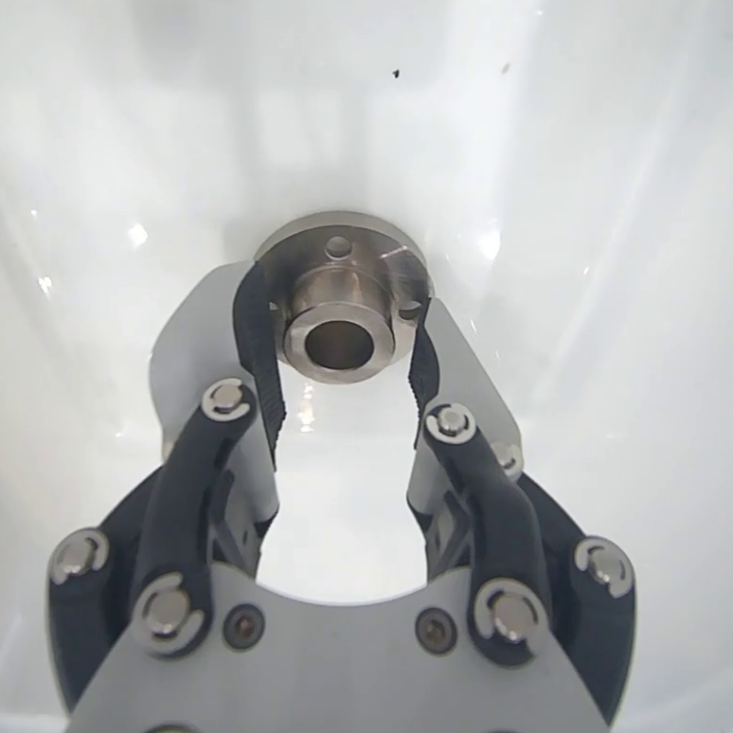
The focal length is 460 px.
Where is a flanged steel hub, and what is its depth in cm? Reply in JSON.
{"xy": [343, 338], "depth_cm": 13.1}
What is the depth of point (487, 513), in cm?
7.3
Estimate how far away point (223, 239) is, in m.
0.13
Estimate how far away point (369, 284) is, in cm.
12.5
